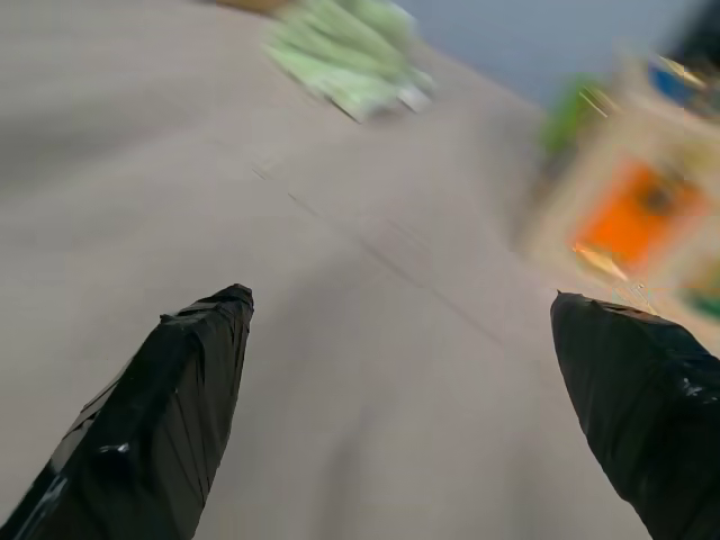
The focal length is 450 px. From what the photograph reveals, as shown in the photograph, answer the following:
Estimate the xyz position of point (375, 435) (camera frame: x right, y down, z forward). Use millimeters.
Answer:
(9, 72, 193)

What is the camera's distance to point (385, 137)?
41.1cm

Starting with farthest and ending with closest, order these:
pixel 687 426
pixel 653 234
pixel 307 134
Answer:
pixel 307 134, pixel 653 234, pixel 687 426

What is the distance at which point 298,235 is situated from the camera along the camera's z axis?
0.286 meters

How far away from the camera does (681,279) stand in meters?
0.285

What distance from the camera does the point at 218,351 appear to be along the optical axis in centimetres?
7.9

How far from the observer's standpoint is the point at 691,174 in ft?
0.808

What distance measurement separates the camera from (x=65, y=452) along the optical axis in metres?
0.057

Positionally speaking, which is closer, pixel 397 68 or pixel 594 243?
pixel 594 243

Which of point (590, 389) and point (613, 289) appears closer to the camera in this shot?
point (590, 389)

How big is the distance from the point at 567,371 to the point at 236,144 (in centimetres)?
30.9

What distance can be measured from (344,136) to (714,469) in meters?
0.372

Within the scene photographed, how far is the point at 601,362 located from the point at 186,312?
0.078 m

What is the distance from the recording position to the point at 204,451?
72 millimetres

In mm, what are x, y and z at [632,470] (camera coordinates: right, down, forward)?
(46, 33, 72)

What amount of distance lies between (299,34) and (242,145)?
162 mm

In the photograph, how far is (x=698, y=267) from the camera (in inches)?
10.87

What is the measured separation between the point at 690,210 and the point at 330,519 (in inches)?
10.28

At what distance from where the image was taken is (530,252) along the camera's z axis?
12.52 inches

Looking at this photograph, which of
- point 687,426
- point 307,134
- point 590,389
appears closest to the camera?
point 687,426

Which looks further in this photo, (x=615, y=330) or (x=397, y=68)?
(x=397, y=68)

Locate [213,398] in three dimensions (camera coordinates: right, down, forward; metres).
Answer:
(-0.025, 0.022, 0.076)

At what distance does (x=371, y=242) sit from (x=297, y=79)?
9.31 inches
